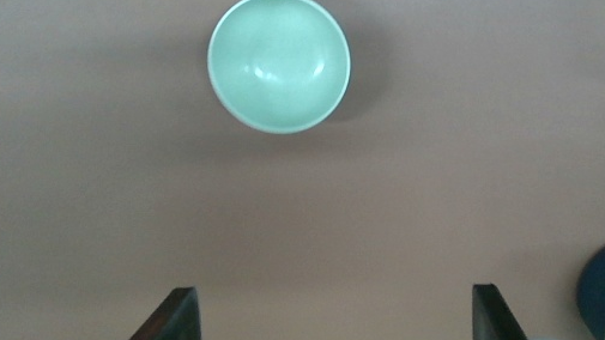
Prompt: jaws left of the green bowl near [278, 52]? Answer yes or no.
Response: no

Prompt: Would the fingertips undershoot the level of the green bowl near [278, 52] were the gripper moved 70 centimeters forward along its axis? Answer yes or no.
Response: no

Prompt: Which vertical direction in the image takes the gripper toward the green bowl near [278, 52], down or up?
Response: up

